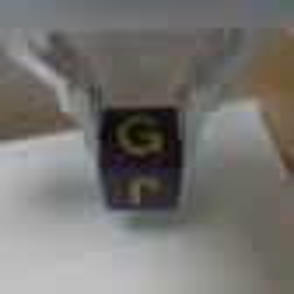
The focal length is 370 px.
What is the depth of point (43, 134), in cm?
39.9
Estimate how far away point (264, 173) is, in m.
0.222
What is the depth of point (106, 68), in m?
0.378
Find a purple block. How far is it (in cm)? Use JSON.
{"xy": [145, 162], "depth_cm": 17.8}
